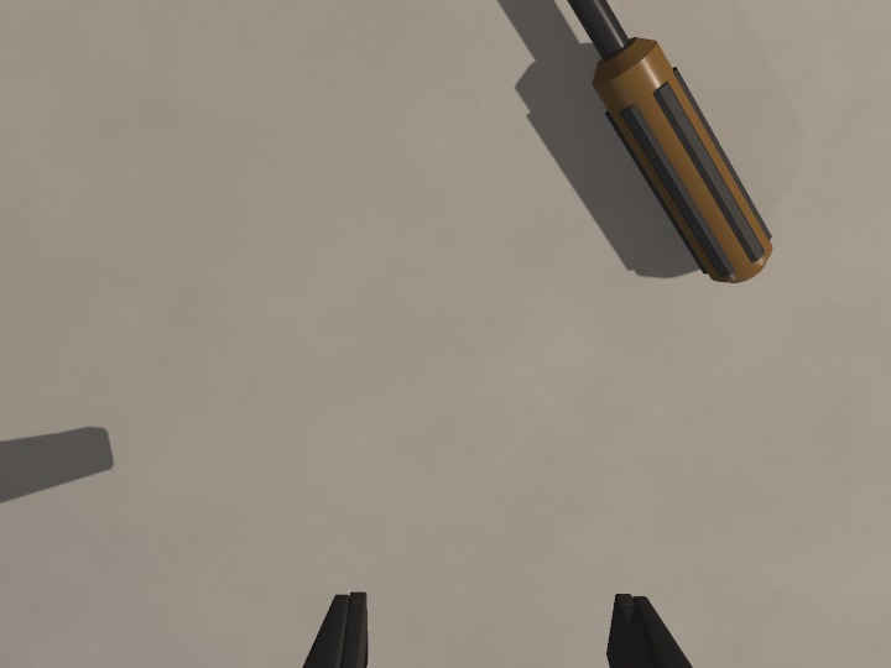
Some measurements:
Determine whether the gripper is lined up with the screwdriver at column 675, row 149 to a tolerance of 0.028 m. No
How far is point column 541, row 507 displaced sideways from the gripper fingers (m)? Right 0.022 m
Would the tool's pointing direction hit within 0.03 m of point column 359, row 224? No
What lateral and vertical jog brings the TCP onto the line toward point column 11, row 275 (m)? Left 0.114 m and up 0.022 m
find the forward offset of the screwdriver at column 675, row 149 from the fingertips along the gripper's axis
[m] 0.075 m
